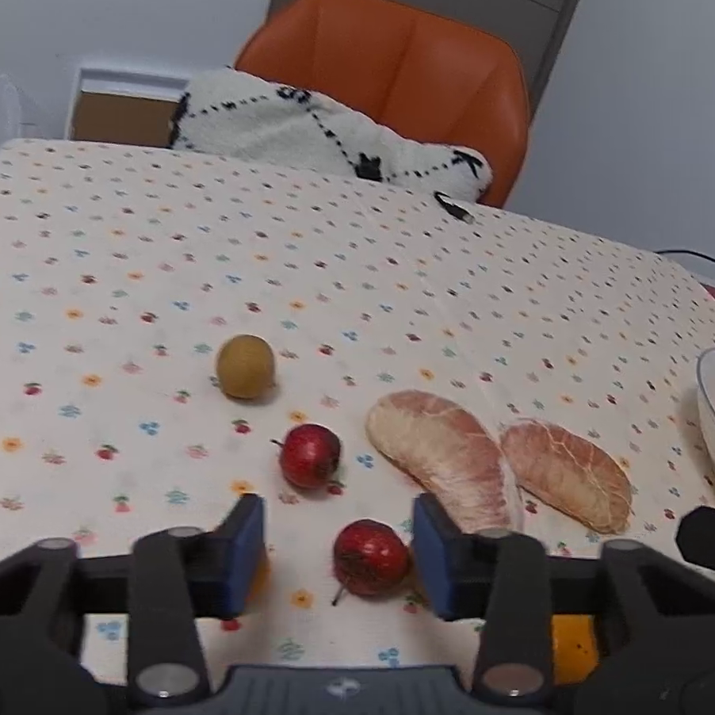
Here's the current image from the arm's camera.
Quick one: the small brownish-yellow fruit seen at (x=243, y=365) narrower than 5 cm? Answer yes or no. Yes
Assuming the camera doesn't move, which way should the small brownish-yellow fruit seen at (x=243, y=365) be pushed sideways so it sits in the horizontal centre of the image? right
